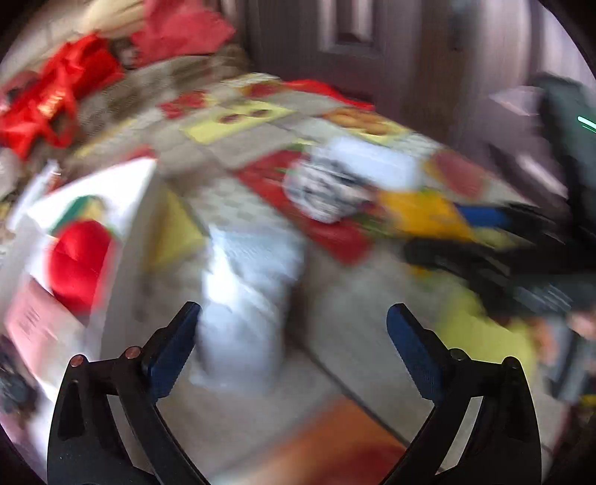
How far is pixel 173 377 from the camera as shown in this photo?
72 millimetres

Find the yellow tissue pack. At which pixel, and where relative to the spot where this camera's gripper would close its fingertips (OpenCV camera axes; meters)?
(424, 215), offset (0.089, -0.055, 0.009)

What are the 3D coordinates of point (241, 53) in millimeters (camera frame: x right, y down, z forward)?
(-160, -574, 500)

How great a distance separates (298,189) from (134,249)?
0.124m

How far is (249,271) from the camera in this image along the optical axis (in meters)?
0.110

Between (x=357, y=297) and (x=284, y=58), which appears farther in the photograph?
(x=284, y=58)

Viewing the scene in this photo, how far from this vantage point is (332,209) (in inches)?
6.00

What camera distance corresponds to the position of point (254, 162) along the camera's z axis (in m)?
0.232

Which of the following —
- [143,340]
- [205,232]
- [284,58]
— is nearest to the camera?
[143,340]

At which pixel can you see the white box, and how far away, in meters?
(138, 209), 0.139 meters

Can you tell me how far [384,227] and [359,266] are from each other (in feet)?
0.150

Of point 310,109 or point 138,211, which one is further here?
point 310,109

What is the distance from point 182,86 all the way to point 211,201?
538 millimetres

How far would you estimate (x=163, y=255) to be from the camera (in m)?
0.159

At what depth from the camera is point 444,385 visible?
5.3 centimetres

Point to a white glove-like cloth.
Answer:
[246, 299]

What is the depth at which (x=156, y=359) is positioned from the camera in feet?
0.210

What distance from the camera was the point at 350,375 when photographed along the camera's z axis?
0.354ft

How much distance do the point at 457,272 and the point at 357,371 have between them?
0.074m

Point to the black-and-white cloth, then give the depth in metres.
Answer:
(327,187), 0.153 metres

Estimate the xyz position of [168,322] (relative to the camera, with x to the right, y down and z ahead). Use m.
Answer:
(-0.082, 0.050, 0.126)
